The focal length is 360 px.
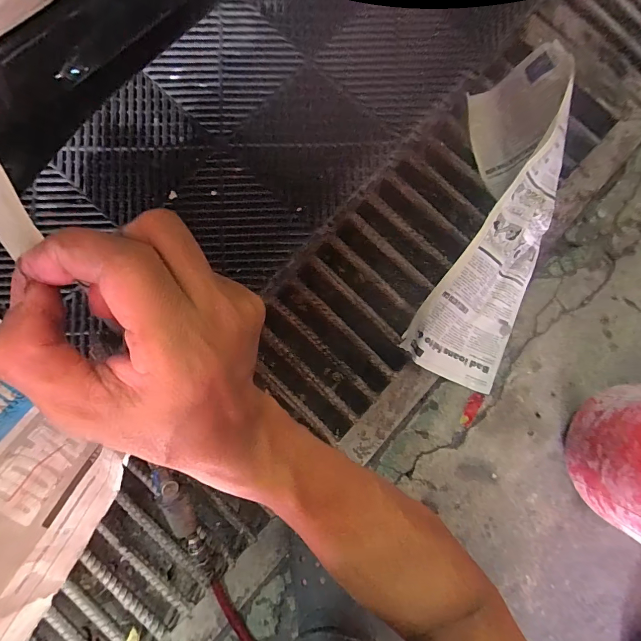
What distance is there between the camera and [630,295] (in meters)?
0.562

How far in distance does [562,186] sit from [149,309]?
707 millimetres

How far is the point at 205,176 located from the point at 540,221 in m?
0.504

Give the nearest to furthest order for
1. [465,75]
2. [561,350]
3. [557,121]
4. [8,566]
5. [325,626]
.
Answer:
[8,566] < [325,626] < [557,121] < [561,350] < [465,75]

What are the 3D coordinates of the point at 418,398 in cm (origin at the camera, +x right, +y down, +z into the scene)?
(14.6, 11.6, 54.1)

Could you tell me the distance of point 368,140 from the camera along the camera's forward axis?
579 mm

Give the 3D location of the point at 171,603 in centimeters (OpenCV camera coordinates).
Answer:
(-21.4, 40.6, 51.9)

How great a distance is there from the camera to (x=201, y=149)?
22.08 inches

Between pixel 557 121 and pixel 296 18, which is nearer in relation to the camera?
pixel 557 121

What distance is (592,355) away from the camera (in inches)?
21.22

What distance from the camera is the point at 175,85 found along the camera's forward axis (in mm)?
574

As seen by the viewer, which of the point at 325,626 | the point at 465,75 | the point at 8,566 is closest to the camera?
the point at 8,566

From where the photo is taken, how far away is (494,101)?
0.590 meters

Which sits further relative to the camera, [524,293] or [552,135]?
[524,293]

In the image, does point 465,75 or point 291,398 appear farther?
point 465,75

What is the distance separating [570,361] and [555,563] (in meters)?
0.285

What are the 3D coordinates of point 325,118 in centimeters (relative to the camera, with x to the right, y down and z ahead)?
(0.8, -32.2, 57.6)

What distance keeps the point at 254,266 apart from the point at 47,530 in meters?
0.405

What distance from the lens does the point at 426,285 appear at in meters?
0.567

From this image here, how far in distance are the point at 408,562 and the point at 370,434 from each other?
31.2cm

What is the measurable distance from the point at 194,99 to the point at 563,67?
0.554 metres

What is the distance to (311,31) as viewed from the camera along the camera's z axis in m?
0.597

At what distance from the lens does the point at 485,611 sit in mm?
240
